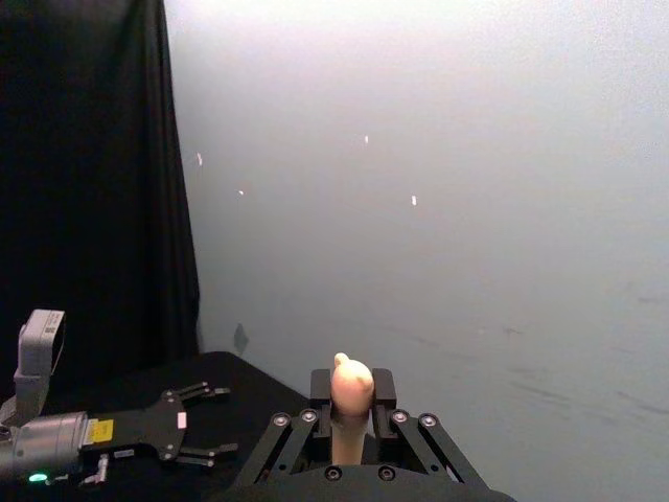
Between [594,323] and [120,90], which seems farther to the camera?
[120,90]

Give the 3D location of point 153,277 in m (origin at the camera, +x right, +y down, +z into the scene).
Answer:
(-0.448, 0.066, 1.029)

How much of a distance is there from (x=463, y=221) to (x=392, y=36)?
24.9 cm

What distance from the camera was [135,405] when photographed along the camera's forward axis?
734 mm

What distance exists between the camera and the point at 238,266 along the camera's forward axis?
34.77 inches

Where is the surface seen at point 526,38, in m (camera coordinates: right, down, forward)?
(0.188, -0.206, 0.394)

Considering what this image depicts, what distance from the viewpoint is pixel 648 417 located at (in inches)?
14.15

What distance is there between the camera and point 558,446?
42.2cm

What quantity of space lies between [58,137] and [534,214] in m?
0.937

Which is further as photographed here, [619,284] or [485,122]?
[485,122]

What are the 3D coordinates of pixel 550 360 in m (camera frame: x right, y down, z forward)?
(0.223, 0.111, 0.417)

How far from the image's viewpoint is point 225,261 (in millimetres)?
927

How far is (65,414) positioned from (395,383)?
1.312ft

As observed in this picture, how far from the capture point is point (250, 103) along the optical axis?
766 millimetres

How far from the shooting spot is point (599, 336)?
0.380 m

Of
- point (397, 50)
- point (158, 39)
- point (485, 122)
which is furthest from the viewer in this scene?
point (158, 39)

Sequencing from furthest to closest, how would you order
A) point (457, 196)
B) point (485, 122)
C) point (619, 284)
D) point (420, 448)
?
point (457, 196) > point (485, 122) > point (619, 284) > point (420, 448)

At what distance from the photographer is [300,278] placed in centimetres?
72.1

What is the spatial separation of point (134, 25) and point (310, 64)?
1.928 ft

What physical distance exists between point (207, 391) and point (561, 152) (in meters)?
0.459

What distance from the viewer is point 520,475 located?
0.458 m

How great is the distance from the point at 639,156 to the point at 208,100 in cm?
79.5

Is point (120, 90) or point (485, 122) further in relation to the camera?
point (120, 90)
